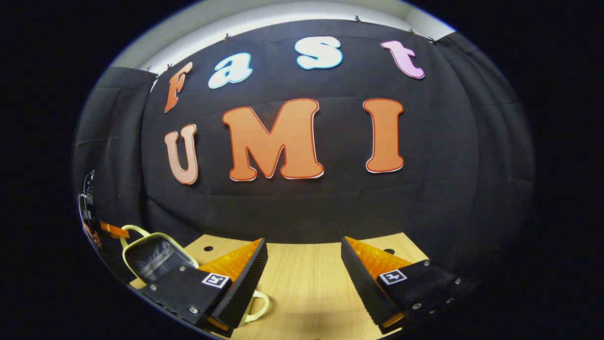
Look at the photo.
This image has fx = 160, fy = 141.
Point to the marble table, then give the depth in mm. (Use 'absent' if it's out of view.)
absent
